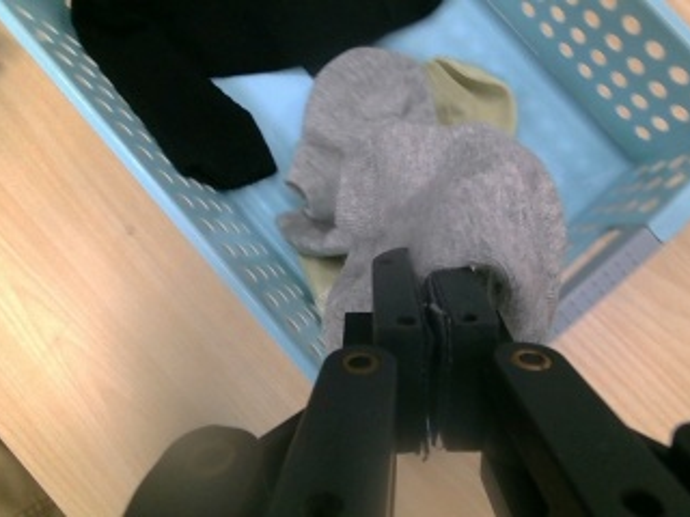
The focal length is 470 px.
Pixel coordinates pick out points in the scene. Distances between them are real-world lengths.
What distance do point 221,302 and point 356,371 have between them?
0.237 m

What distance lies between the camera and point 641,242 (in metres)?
0.182

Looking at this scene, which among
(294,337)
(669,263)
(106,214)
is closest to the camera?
(294,337)

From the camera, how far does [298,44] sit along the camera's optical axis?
277 millimetres

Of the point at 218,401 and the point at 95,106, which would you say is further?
the point at 218,401

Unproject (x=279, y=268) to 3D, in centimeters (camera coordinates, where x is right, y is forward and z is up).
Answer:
(-3.6, 26.4, -0.5)

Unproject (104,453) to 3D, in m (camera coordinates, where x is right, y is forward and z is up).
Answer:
(-0.151, 0.304, -0.123)

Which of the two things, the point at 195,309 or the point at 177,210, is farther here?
the point at 195,309

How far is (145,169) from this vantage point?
0.687 ft

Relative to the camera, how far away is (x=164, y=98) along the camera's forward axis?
26.4 cm

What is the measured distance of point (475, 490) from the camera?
0.277m

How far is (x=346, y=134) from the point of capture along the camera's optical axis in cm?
25.5

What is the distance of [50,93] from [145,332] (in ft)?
0.538

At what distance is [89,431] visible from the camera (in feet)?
1.002

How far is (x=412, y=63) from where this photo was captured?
0.260 meters

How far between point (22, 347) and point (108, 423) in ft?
0.242

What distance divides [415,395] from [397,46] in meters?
0.248

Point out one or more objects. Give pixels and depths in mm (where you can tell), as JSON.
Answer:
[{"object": "black cloth", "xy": [186, 74], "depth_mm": 276}, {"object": "sock", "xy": [436, 182]}, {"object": "yellowish cloth", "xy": [473, 91], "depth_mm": 263}]
